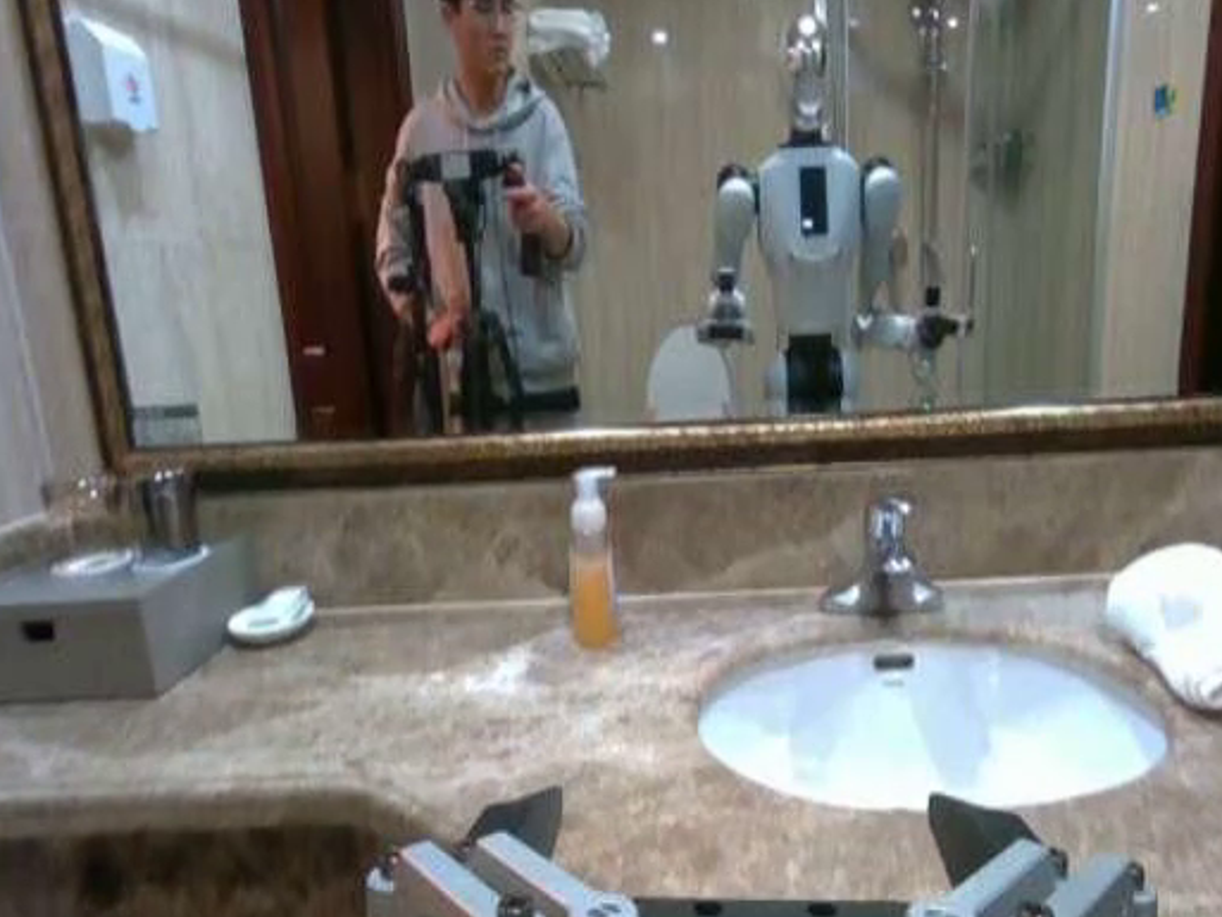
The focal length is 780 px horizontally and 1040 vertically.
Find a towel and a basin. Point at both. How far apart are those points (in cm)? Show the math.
Towel: pixel (1208, 627), depth ≈ 61.3 cm
Basin: pixel (930, 722), depth ≈ 62.1 cm
Difference across the image ≈ 22.8 cm
Depth difference = 62.1 - 61.3 = 0.8 cm
Straight-line distance = √(difference across the image² + depth difference²) = √(22.8² + 0.8²) = 22.8 cm
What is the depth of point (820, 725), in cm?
62.8
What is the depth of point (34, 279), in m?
0.834
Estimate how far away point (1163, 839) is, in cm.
46.9
